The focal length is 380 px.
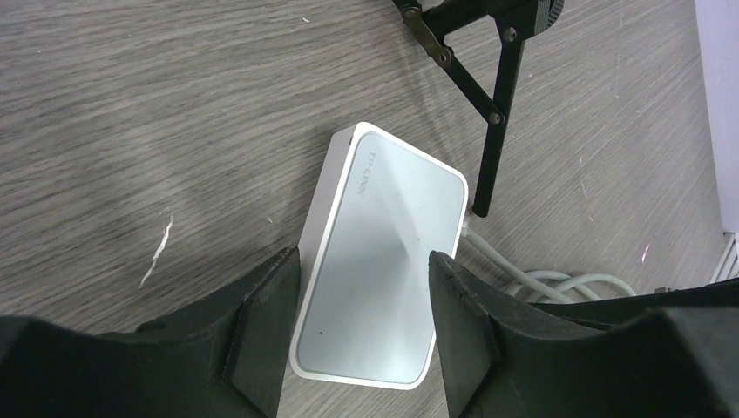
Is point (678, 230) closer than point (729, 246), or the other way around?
point (678, 230)

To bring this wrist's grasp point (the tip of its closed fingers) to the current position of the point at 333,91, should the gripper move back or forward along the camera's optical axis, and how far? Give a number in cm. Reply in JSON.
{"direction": "forward", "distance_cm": 2.2}

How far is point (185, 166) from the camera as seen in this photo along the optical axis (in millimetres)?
136

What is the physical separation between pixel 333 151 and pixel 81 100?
0.087 meters

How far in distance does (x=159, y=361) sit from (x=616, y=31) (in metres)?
0.440

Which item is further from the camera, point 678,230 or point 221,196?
point 678,230

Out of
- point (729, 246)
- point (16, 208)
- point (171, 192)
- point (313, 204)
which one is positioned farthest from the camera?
point (729, 246)

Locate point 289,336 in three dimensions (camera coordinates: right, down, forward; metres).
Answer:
(-0.028, 0.043, 0.130)

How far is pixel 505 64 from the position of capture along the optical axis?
6.63 inches

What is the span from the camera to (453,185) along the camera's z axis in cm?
17.3

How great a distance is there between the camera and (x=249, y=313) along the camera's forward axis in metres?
0.086

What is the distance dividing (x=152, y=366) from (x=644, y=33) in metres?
0.508

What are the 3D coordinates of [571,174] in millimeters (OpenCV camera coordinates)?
(161, -30, 299)

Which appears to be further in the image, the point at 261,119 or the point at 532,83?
the point at 532,83

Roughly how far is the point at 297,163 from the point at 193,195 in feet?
0.145

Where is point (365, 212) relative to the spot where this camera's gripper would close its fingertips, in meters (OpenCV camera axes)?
(0.001, -0.017, 0.000)

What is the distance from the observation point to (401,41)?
19.5 centimetres

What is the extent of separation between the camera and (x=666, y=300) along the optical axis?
0.159m

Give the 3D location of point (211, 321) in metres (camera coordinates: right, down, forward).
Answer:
(-0.031, 0.022, 0.074)

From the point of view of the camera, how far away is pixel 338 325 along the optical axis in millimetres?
144

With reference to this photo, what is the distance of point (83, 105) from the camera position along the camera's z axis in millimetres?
118

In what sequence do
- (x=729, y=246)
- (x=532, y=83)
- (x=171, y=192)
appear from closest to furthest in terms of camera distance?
1. (x=171, y=192)
2. (x=532, y=83)
3. (x=729, y=246)

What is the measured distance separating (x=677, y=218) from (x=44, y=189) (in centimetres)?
58.1

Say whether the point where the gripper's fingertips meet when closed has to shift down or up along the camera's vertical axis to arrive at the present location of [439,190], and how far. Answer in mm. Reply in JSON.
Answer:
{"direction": "up", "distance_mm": 27}

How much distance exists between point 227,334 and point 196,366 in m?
0.013

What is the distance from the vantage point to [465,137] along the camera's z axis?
225 millimetres

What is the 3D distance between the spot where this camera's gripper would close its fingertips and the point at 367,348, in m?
0.037
